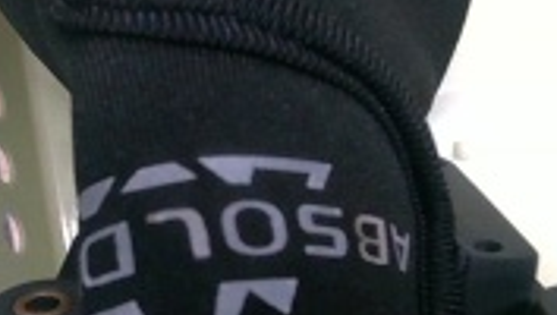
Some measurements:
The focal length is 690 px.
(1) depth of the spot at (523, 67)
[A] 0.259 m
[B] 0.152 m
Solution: B
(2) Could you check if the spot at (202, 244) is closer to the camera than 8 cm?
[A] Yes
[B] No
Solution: A
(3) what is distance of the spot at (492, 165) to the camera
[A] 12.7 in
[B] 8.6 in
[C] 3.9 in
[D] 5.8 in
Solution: D
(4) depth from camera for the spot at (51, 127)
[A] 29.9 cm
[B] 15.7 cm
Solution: B
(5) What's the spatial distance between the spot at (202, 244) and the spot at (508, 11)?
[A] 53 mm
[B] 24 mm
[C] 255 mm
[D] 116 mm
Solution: D
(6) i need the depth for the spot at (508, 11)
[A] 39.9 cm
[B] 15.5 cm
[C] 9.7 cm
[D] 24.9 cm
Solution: B
